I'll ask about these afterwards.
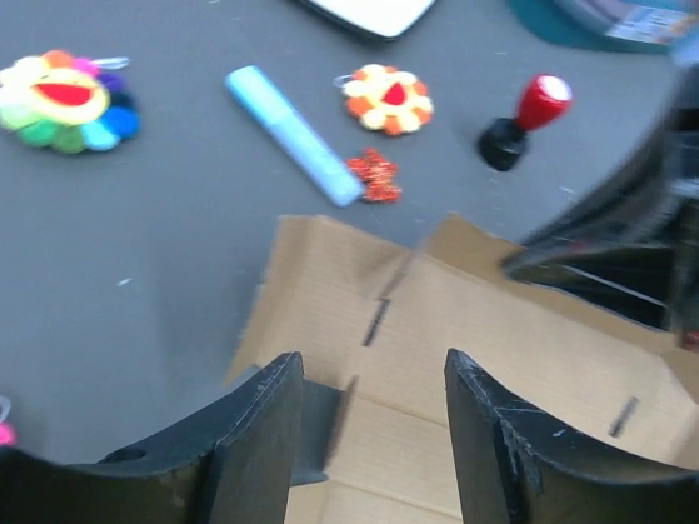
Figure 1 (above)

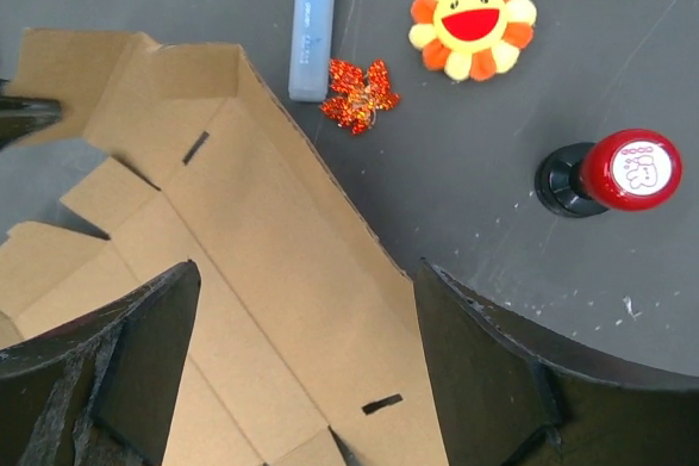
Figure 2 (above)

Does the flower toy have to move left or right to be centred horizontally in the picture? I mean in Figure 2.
left
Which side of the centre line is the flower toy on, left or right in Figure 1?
left
